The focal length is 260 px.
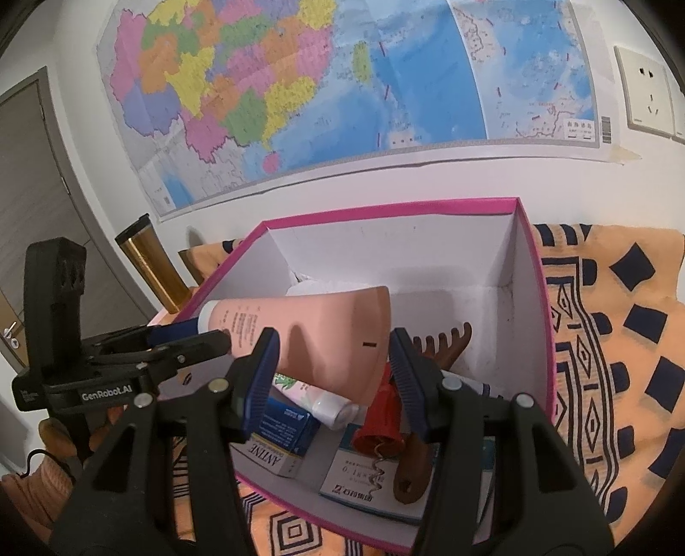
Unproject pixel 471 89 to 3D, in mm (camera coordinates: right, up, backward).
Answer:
(129, 166, -177)

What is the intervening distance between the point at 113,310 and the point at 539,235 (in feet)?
5.301

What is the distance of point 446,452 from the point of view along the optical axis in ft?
0.157

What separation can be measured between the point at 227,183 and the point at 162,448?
0.427 metres

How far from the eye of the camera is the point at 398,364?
9.9cm

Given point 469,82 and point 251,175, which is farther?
point 251,175

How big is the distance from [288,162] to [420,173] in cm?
17.2

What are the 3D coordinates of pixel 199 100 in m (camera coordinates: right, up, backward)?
(-0.211, 0.266, -0.316)

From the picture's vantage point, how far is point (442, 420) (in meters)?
0.063

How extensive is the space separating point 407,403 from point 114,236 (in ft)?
4.920

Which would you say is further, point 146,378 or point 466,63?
point 466,63

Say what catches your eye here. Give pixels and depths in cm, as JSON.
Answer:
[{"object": "red corkscrew", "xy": [380, 418], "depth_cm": 14.8}, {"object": "open pink-rimmed box", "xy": [385, 209], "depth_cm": 24.2}, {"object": "white cap", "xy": [335, 411], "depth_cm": 18.0}, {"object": "brown wooden comb", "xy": [445, 341], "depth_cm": 20.1}, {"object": "gold flask", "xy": [150, 265], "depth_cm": 41.2}, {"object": "blue-and-white medicine carton", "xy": [278, 431], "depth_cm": 18.4}]

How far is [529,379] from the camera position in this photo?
0.109 m

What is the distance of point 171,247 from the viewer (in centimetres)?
70.0

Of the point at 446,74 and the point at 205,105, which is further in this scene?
the point at 205,105

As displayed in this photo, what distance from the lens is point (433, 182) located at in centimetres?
26.1

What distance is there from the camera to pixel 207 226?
0.527 m

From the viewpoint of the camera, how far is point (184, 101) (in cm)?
32.8
